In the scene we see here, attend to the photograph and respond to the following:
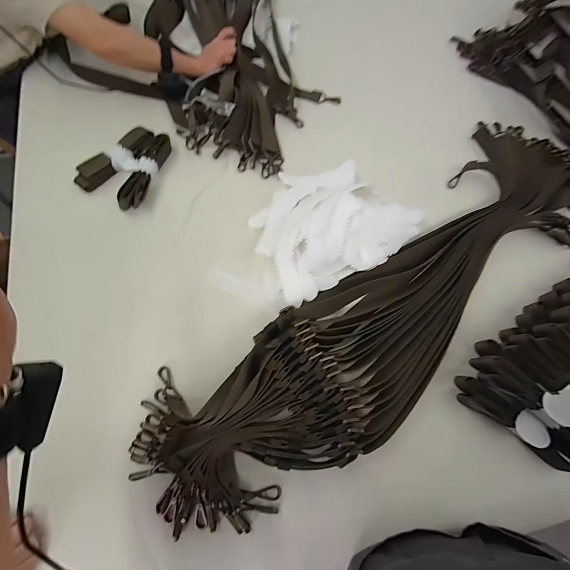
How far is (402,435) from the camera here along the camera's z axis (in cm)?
48.8

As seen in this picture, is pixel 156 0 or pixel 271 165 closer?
pixel 271 165

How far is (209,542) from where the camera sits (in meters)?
0.42

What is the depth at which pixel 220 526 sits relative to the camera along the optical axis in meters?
0.42

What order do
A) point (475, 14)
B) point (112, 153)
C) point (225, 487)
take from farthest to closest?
1. point (475, 14)
2. point (112, 153)
3. point (225, 487)

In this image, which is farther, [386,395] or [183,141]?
[183,141]

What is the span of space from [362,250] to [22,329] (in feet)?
1.94

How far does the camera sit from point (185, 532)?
417 mm

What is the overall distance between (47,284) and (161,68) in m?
0.57

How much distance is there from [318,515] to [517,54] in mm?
1167

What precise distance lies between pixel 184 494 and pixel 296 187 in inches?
23.26

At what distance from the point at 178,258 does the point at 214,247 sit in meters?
0.07

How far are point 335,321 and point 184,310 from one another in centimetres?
27.8

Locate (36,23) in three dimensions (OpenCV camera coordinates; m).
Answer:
(-0.543, -0.572, 0.645)

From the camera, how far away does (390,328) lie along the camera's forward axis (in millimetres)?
542

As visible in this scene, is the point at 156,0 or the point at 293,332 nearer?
the point at 293,332

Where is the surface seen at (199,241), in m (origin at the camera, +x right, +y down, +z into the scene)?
(-0.174, -0.088, 0.600)

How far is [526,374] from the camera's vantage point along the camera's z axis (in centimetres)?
46.4

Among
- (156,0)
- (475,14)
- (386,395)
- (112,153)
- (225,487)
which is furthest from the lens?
(475,14)

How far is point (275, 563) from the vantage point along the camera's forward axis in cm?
41.0

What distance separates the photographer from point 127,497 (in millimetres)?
432

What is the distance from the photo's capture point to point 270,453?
425 millimetres

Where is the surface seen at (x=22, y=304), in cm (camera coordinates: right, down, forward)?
(-43.9, 3.2, 49.3)
